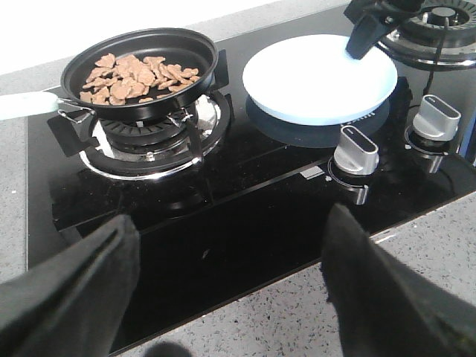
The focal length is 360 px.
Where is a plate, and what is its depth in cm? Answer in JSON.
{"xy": [303, 79], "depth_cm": 47.6}
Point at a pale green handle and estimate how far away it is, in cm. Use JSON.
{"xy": [15, 105], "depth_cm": 29.9}
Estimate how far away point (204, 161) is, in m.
0.394
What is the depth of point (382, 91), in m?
0.423
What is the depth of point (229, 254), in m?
0.310
